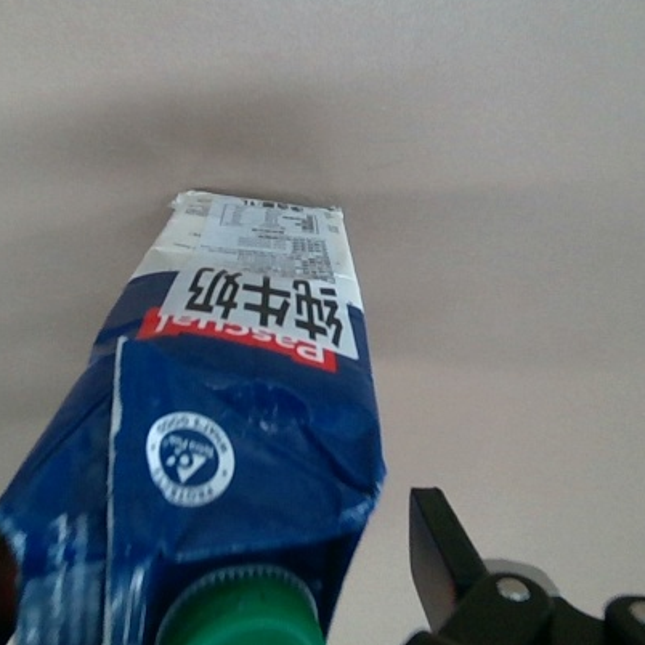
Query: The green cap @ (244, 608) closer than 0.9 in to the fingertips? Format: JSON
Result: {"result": false}
